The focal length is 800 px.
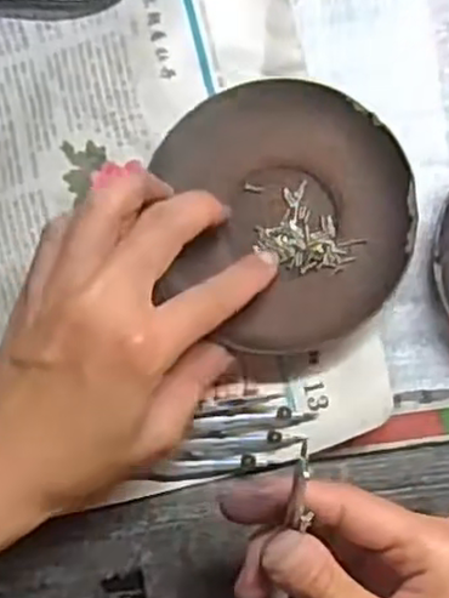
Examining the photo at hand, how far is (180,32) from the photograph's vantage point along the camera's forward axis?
38.2cm

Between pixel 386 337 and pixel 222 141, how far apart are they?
11.4 centimetres

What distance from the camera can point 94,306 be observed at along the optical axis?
0.974ft

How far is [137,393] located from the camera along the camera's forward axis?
299mm

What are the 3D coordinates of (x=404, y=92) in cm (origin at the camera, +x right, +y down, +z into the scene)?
(8.2, -9.1, 37.4)

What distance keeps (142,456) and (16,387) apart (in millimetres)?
54

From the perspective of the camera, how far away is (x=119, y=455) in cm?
30.4

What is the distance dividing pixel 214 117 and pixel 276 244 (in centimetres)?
6.3

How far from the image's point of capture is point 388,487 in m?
0.35

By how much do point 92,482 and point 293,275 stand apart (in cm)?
12.6

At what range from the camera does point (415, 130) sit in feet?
1.22

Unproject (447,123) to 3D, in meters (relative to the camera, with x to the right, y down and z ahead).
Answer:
(0.100, -0.077, 0.366)

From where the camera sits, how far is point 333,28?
0.39 metres

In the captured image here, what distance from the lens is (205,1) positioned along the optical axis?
0.38 m

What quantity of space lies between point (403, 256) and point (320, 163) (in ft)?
0.18

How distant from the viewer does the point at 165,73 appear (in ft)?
1.25

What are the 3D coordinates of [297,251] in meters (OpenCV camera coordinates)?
(0.033, -0.020, 0.360)

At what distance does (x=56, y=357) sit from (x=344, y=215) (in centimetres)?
14.2
